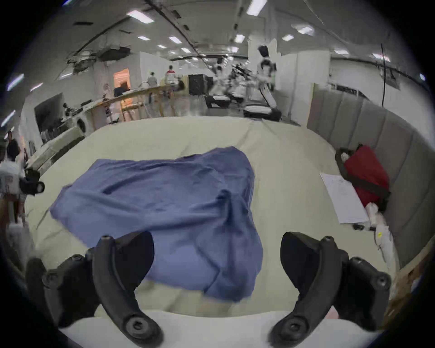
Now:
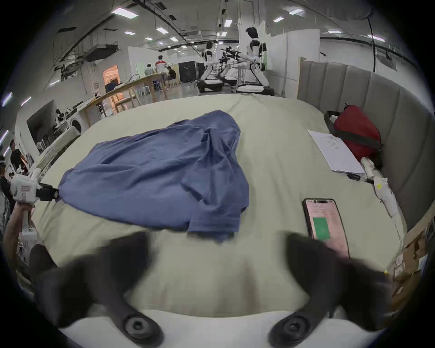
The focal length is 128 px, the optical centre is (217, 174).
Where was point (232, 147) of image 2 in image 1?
[248, 202]
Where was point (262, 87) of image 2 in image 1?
[270, 108]
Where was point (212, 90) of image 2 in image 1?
[219, 106]
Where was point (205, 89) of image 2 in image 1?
[212, 104]
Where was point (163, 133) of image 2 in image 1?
[171, 168]
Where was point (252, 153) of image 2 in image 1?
[266, 205]
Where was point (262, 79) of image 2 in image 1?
[270, 100]
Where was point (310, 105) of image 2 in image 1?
[320, 137]
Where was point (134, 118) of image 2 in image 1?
[139, 134]
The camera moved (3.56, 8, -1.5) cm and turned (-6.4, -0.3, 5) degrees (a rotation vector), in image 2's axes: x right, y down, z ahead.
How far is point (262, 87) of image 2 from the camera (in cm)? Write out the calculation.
In image 1: (270, 108)
Lens distortion: too large to triangulate
Depth by eye ~ 186.0 cm
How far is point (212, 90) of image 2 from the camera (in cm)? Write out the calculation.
In image 1: (219, 106)
Lens distortion: too large to triangulate
Depth by eye ~ 305.1 cm
